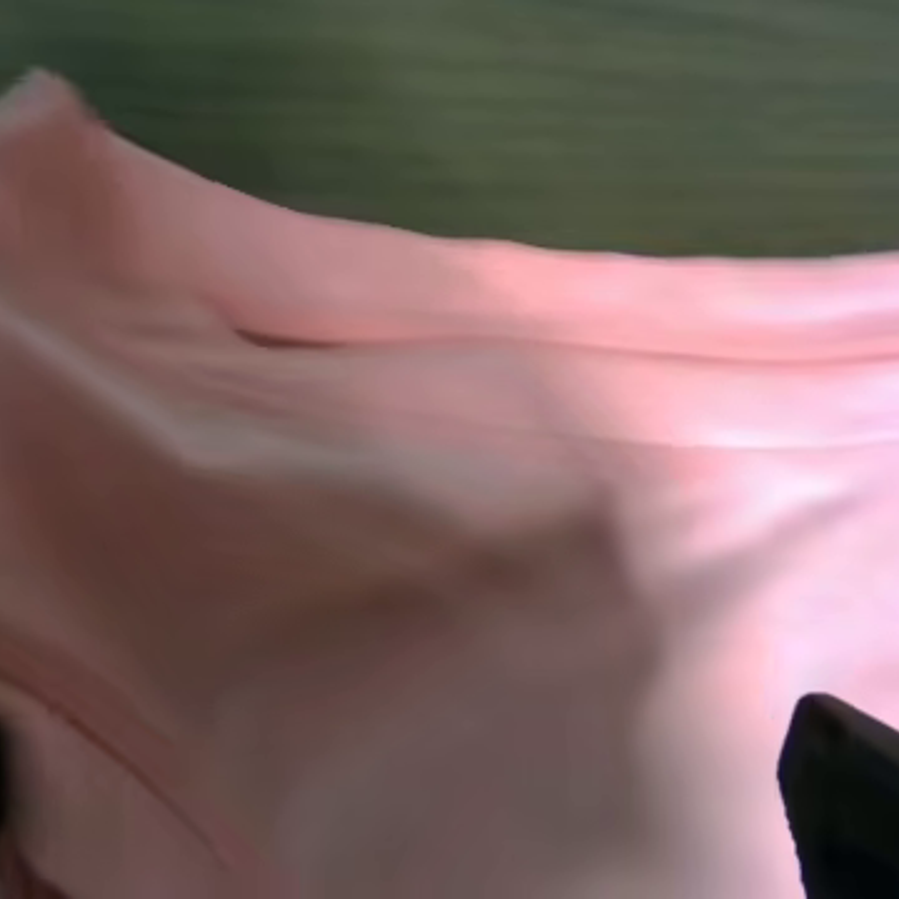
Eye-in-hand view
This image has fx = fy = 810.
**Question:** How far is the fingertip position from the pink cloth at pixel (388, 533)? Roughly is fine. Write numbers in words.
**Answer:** Three centimetres

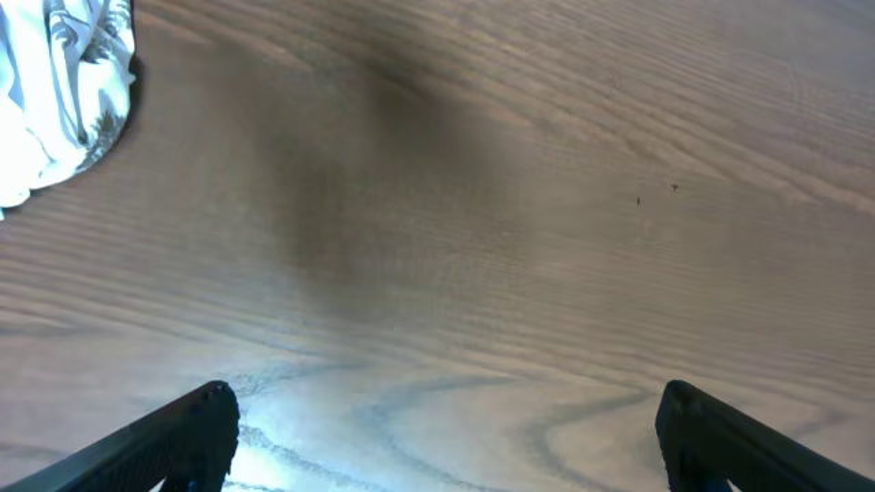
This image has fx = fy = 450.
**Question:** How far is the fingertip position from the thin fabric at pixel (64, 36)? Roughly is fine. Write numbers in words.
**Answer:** Twenty-six centimetres

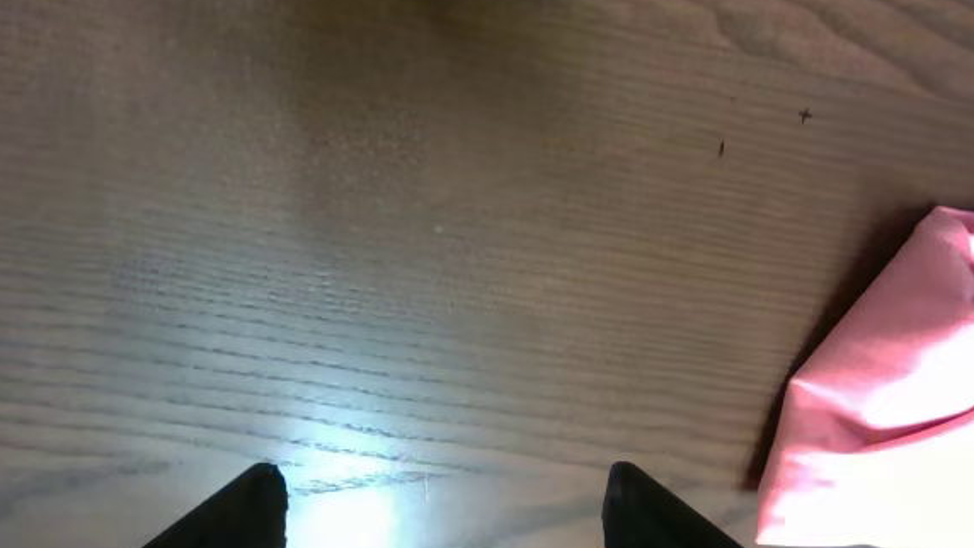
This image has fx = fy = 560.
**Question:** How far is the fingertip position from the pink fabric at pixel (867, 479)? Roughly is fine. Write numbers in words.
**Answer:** Twenty-four centimetres

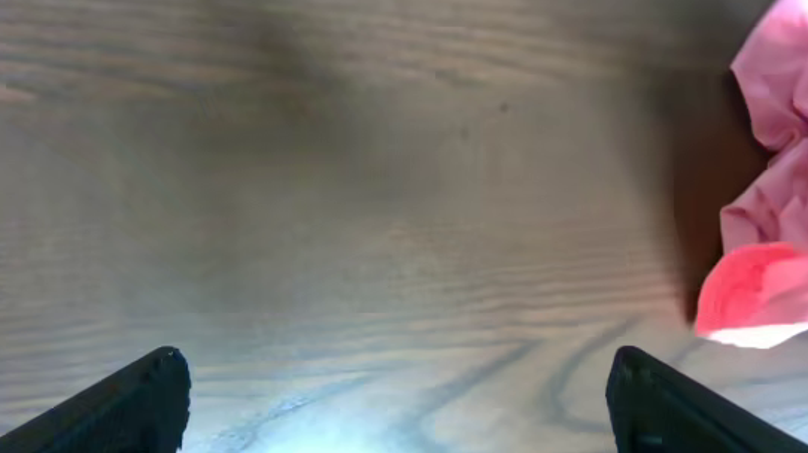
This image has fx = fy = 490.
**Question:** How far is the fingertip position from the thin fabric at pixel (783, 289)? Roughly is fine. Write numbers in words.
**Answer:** Thirty-two centimetres

